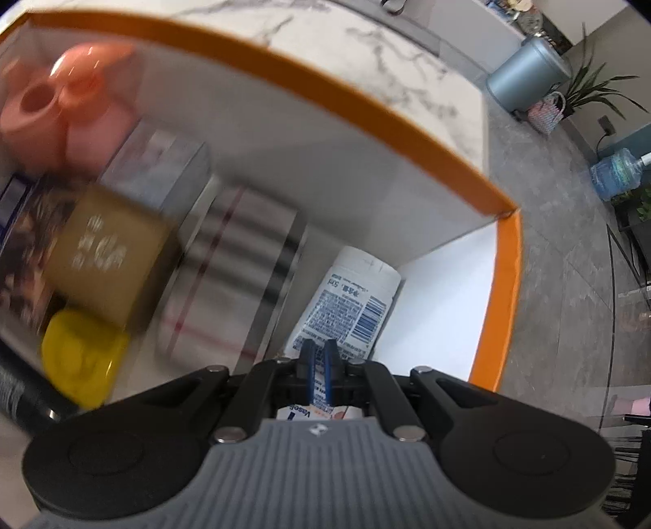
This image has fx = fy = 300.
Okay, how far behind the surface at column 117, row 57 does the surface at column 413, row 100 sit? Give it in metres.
0.177 m.

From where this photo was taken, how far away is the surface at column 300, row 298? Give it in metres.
0.189 m.

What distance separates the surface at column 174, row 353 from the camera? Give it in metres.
0.157 m.

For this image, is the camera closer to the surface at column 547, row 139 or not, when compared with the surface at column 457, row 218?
No.

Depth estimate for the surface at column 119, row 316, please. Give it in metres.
0.118 m.

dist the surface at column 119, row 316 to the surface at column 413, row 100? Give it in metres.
0.315 m.

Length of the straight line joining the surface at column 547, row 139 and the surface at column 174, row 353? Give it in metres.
1.715 m.

